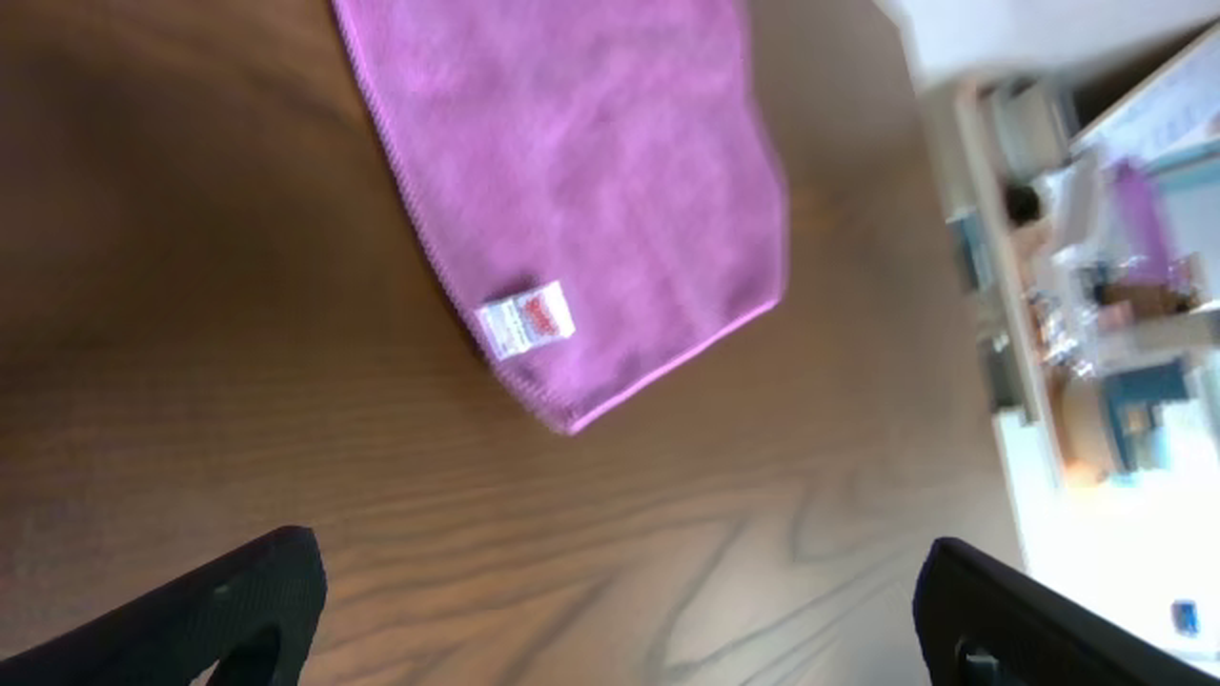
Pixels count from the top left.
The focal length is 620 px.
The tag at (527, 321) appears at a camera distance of 24.3 centimeters.
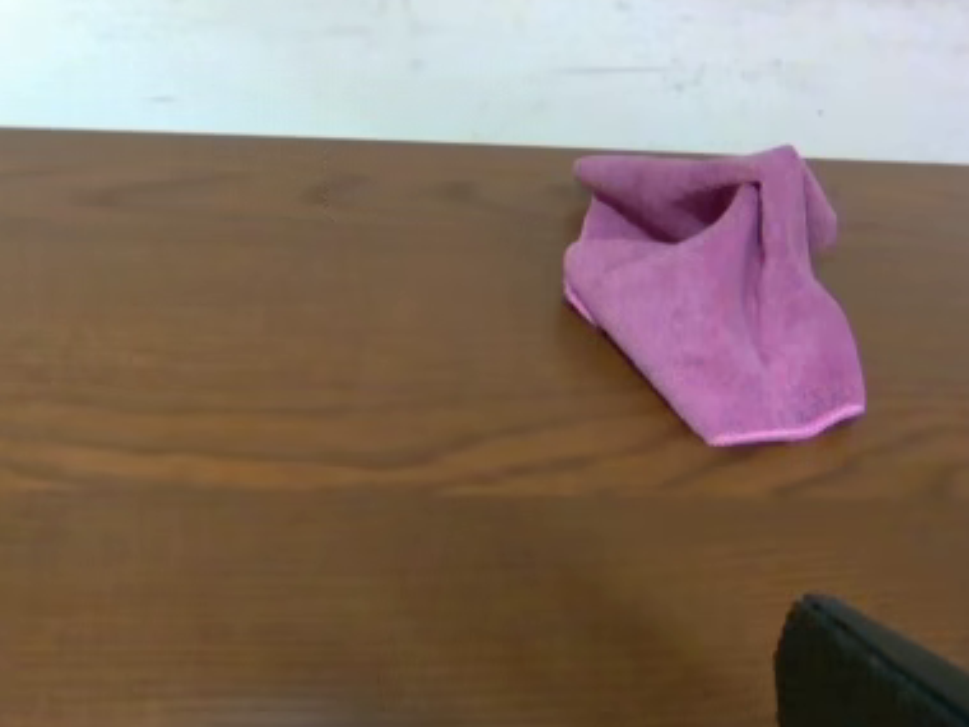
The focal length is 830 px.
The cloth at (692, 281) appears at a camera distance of 39.2 centimeters.
